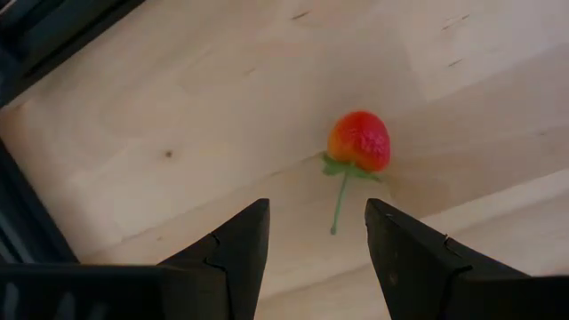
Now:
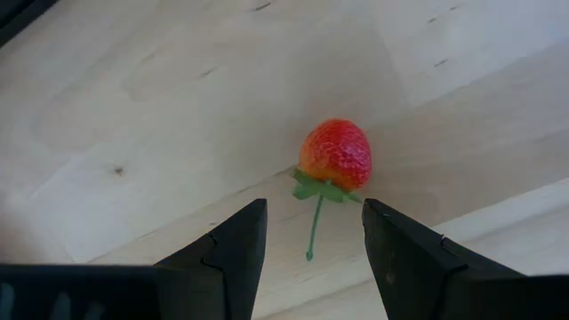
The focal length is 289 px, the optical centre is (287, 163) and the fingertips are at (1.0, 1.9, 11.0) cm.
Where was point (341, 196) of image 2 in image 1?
[364, 176]
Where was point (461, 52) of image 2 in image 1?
[472, 54]
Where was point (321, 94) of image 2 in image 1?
[347, 89]
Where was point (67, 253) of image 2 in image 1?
[116, 228]
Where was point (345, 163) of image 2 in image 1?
[367, 147]
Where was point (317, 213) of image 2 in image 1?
[342, 192]
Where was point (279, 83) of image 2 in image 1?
[311, 79]
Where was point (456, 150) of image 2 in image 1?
[466, 141]
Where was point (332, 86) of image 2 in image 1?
[357, 82]
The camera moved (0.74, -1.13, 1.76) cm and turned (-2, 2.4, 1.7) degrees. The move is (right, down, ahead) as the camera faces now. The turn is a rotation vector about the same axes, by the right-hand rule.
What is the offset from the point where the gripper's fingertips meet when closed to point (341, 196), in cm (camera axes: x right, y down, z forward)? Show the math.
Match in image 1: (364, 176)
Lens distortion: small
Without the rotation = (364, 176) rotated by (2, -2.4, -1.7) degrees = (351, 164)
Parallax in y = 164 - 196 = -32 px
Pixels from centre = 164 - 163 = 1 px
Depth = (focal length × move down - pixels from centre × move ahead) / parallax = (289 × (-1.13) - 1 × 1.76) / (-32) = (-326.57 - 1.76) / (-32) = -328.33 / (-32) = 10.3 cm
Right of the camera = (x - centre x) × depth / focal length = (341 - 287) × 10.3 / 289 = 1.9 cm
Down from the camera = (y - centre y) × depth / focal length = (196 - 163) × 10.3 / 289 = 1.2 cm
From the fingertips = (right, down, depth) - fingertips = (1.9, 1.2, 10.3) - (1.0, 1.9, 11.0) = (0.9, -0.7, -0.7) cm
Between the fingers? yes
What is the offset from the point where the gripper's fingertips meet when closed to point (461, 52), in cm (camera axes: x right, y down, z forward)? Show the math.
Match in image 1: (472, 54)
Lens distortion: small
Without the rotation = (472, 54) rotated by (2, -2.4, -1.7) degrees = (454, 40)
Parallax in y = 40 - 52 = -12 px
Pixels from centre = 40 - 163 = -123 px
Depth = (focal length × move down - pixels from centre × move ahead) / parallax = (289 × (-1.13) - (-123) × 1.76) / (-12) = (-326.57 - (-216.48)) / (-12) = -110.09 / (-12) = 9.2 cm
Right of the camera = (x - centre x) × depth / focal length = (461 - 287) × 9.2 / 289 = 5.5 cm
Down from the camera = (y - centre y) × depth / focal length = (52 - 163) × 9.2 / 289 = -3.5 cm
From the fingertips = (right, down, depth) - fingertips = (5.5, -3.5, 9.2) - (1.0, 1.9, 11.0) = (4.5, -5.4, -1.8) cm
Between the fingers? no
